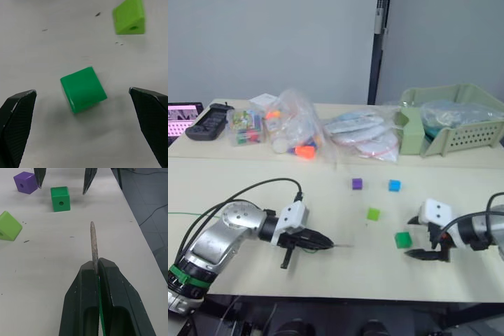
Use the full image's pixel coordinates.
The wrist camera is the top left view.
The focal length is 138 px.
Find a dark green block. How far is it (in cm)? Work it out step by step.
Location: (83, 89)
Edges: (76, 72), (90, 106)
Apparent size = sqrt((90 - 76)^2 + (106 - 72)^2) = 37 px
Actual size: about 3.1 cm
Distance = focal length * actual size / apparent size = 138 * 3.1 / 37 = 11.6 cm
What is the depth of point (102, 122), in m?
0.117
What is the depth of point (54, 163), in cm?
9.2
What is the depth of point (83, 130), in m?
0.115
